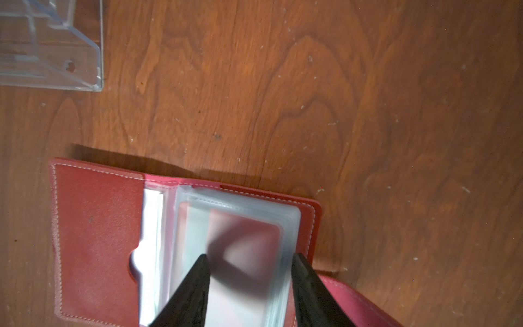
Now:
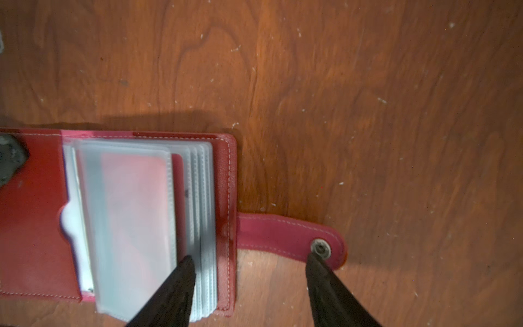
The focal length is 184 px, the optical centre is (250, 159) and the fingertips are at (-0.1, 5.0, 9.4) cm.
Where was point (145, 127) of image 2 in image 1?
[231, 179]
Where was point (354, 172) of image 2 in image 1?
[430, 250]
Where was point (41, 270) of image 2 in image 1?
[103, 301]
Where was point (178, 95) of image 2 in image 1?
[269, 156]
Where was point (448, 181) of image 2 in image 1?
[519, 272]
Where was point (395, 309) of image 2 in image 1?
out of view
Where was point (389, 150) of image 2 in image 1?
[466, 235]
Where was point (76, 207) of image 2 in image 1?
[152, 249]
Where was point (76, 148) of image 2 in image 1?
[169, 197]
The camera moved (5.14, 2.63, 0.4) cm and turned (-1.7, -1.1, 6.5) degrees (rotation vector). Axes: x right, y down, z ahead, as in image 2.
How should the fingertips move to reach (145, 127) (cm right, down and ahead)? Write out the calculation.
Match in image 1: (231, 179)
Lens distortion: small
Without the rotation = (231, 179) rotated by (1.7, 1.1, -6.5) degrees = (237, 175)
Disparity in x = 237 − 145 = 92 px
Pixels from centre = 237 − 250 = -13 px
Depth = (focal length × move right − pixels from centre × move ahead) ÷ disparity = (184 × 5.14 − (-13) × 0.4) ÷ 92 = (945.76 − (-5.2)) ÷ 92 = 950.96 ÷ 92 = 10.3 cm
Right of the camera = (x − centre x) × depth ÷ focal length = (145 − 250) × 10.3 ÷ 184 = -5.9 cm
Down from the camera = (y − centre y) × depth ÷ focal length = (127 − 159) × 10.3 ÷ 184 = -1.8 cm
From the fingertips = (right, down, depth) − fingertips = (-5.9, -1.8, 10.3) − (-0.1, 5.0, 9.4) = (-5.8, -6.8, 0.9) cm
Is that point where the fingertips would close? no
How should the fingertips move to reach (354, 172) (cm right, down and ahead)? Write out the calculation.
Match in image 1: (430, 250)
Lens distortion: small
Without the rotation = (430, 250) rotated by (1.7, 1.1, -6.5) degrees = (444, 224)
Disparity in x = 444 − 354 = 90 px
Pixels from centre = 444 − 250 = 194 px
Depth = (focal length × move right − pixels from centre × move ahead) ÷ disparity = (184 × 5.14 − 194 × 0.4) ÷ 90 = (945.76 − 77.6) ÷ 90 = 868.16 ÷ 90 = 9.6 cm
Right of the camera = (x − centre x) × depth ÷ focal length = (354 − 250) × 9.6 ÷ 184 = 5.4 cm
Down from the camera = (y − centre y) × depth ÷ focal length = (172 − 159) × 9.6 ÷ 184 = 0.7 cm
From the fingertips = (right, down, depth) − fingertips = (5.4, 0.7, 9.6) − (-0.1, 5.0, 9.4) = (5.5, -4.3, 0.2) cm
Is that point where the fingertips would close? no
